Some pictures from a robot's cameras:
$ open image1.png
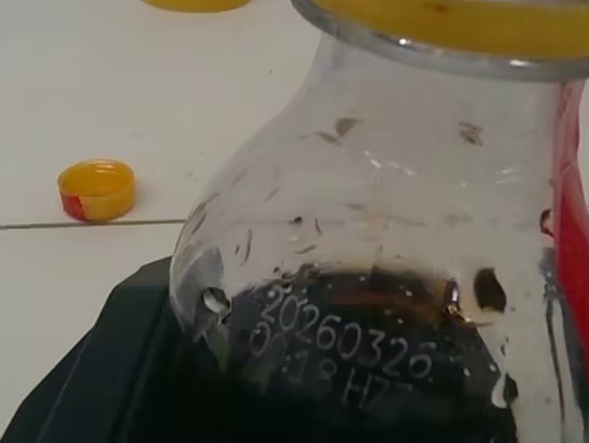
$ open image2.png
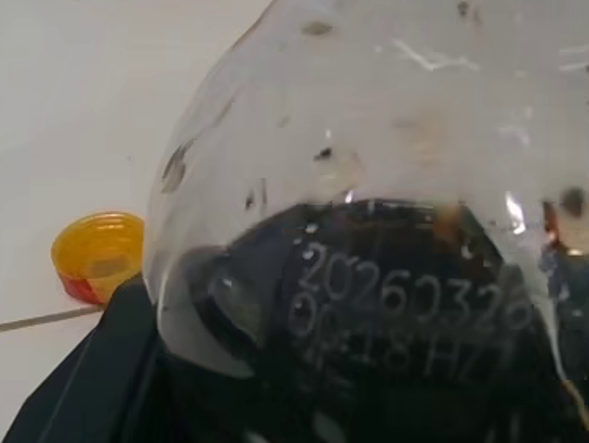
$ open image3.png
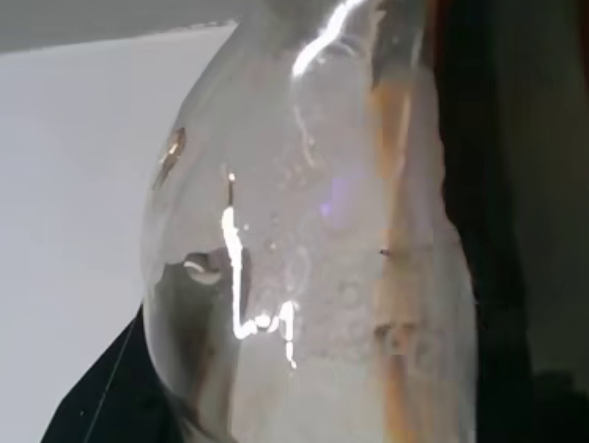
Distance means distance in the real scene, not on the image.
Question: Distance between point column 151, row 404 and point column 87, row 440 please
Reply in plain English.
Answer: Going straight from point column 151, row 404 to point column 87, row 440 covers 0.7 cm.

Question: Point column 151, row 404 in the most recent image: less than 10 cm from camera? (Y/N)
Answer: Y

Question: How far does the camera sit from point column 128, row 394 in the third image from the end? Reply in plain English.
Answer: The estimated depth of point column 128, row 394 in the third image from the end from the camera is 6.5 cm.

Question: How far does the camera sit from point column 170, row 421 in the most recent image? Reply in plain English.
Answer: In camera coordinates, point column 170, row 421 in the most recent image has a depth of 6.7 cm.

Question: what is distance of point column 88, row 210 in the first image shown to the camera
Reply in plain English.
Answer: Looking through the camera, point column 88, row 210 in the first image shown is about 25.1 cm away.

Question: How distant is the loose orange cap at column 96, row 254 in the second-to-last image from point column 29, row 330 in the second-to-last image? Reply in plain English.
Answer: The distance of point column 29, row 330 in the second-to-last image from the loose orange cap at column 96, row 254 in the second-to-last image is about 2.8 cm.

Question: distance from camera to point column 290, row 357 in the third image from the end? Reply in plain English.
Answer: The distance from the camera to point column 290, row 357 in the third image from the end is 6.8 cm.

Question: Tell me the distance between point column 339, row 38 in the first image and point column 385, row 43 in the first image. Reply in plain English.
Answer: Measured point to point, point column 339, row 38 in the first image and point column 385, row 43 in the first image are 0.6 cm apart.

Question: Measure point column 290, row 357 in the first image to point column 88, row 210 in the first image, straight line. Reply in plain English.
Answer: Measured in 3D, the distance from point column 290, row 357 in the first image to point column 88, row 210 in the first image is 20.1 cm.

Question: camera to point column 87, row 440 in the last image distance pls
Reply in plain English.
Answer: Point column 87, row 440 in the last image is at a depth of 6.5 cm.

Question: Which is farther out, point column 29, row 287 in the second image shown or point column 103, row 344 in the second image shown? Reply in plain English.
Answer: Of the pair point column 29, row 287 in the second image shown and point column 103, row 344 in the second image shown, the one farther out is point column 29, row 287 in the second image shown.

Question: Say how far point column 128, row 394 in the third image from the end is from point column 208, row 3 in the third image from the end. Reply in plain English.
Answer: The vector from point column 128, row 394 in the third image from the end to point column 208, row 3 in the third image from the end has a length of 43.0 cm.

